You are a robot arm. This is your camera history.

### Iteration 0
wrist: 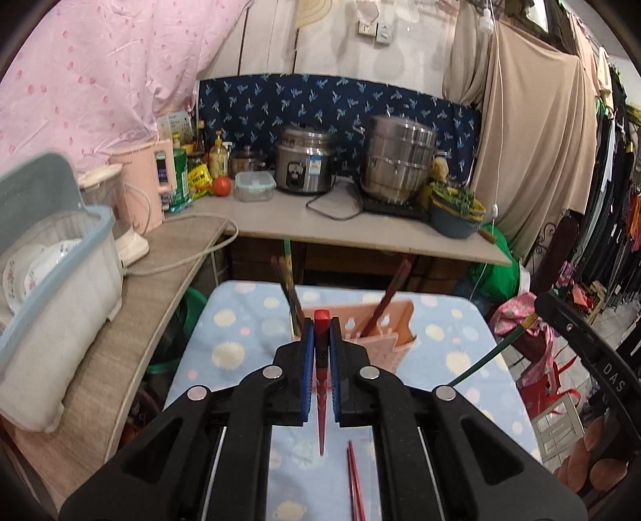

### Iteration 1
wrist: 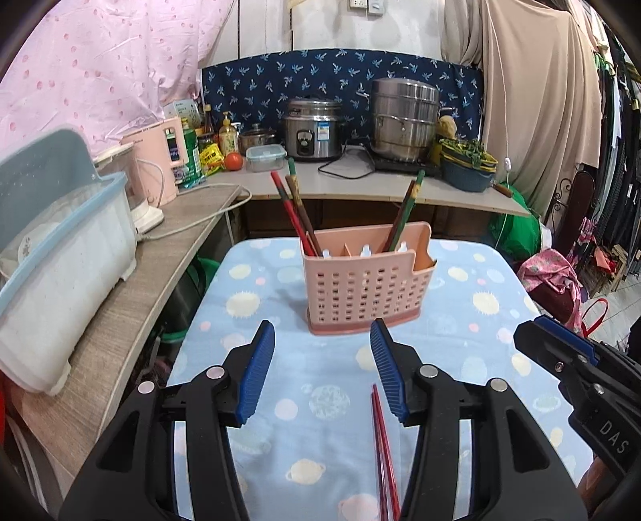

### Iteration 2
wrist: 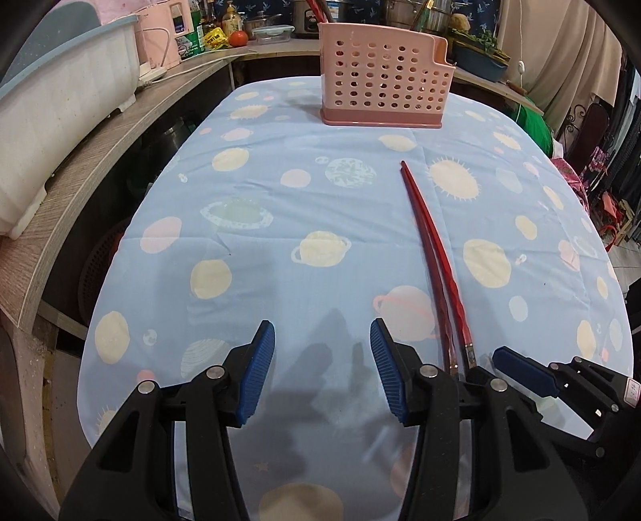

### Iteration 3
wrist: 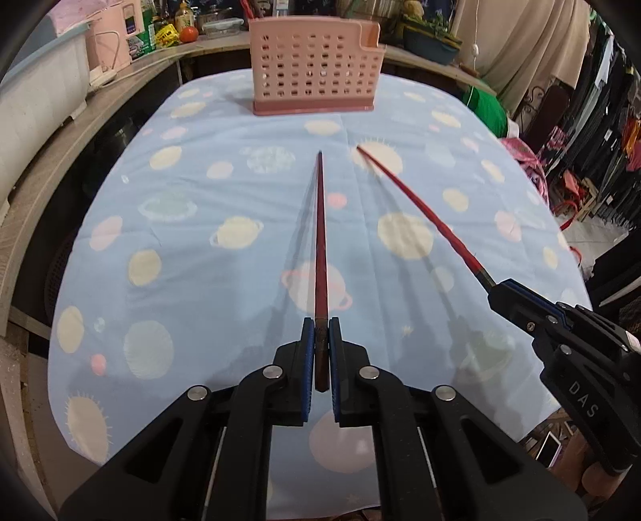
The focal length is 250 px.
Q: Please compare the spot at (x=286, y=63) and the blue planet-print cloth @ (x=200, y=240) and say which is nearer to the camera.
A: blue planet-print cloth @ (x=200, y=240)
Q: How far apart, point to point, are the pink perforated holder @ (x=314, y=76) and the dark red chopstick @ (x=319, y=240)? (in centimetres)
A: 24.0
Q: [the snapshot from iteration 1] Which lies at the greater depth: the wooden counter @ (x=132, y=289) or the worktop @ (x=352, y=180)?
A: worktop
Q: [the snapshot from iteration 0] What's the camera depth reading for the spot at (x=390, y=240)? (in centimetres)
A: 76.5
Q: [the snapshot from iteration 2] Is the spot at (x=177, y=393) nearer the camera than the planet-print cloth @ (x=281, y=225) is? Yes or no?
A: Yes
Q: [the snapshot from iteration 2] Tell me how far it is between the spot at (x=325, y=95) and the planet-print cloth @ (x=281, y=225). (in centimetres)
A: 20.2
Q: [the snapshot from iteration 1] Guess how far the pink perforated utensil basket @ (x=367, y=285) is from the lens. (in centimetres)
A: 31.2
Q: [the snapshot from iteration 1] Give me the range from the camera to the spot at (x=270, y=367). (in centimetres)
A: 32.1
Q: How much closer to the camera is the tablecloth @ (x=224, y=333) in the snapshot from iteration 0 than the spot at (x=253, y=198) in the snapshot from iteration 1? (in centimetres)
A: 26.6
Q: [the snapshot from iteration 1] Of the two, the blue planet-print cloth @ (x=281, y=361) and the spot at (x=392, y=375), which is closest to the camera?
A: spot at (x=392, y=375)
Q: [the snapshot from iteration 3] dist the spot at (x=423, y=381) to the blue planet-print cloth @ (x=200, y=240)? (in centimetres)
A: 20.9
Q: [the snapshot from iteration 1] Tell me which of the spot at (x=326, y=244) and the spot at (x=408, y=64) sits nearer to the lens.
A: spot at (x=326, y=244)
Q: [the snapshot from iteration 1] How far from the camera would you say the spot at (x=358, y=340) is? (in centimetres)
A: 35.5
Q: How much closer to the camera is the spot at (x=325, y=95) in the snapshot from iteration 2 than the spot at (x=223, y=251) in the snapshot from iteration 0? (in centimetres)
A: 59.8
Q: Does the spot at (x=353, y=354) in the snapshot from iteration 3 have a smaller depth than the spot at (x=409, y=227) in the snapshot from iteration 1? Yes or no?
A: Yes
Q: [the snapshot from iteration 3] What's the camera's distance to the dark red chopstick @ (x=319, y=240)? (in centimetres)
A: 19.2
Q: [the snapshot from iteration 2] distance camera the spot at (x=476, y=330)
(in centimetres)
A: 15.2
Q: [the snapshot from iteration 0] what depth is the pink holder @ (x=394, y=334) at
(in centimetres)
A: 30.5
